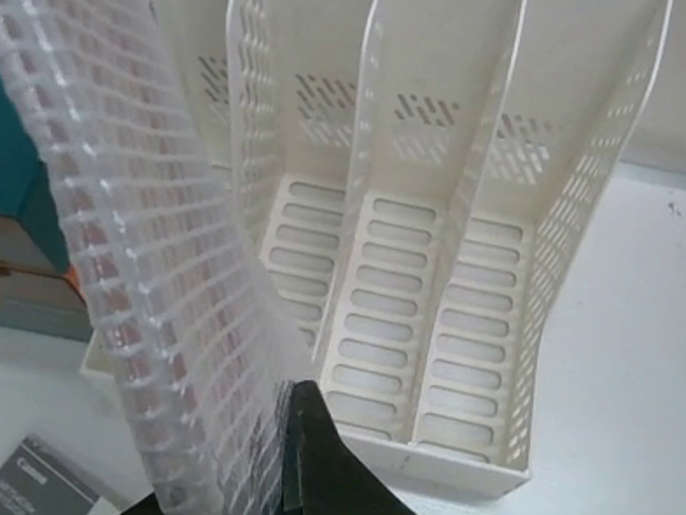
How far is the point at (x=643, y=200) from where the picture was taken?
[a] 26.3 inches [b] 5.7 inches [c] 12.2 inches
[a]
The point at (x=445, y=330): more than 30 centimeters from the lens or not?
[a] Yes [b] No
[a]
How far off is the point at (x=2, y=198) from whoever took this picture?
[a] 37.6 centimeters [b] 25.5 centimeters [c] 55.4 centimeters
[a]
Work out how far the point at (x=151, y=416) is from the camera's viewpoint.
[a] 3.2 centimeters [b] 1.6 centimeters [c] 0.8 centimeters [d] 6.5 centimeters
[d]
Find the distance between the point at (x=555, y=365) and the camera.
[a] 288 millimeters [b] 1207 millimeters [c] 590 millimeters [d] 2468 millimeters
[c]
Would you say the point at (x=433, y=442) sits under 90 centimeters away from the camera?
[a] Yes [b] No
[a]
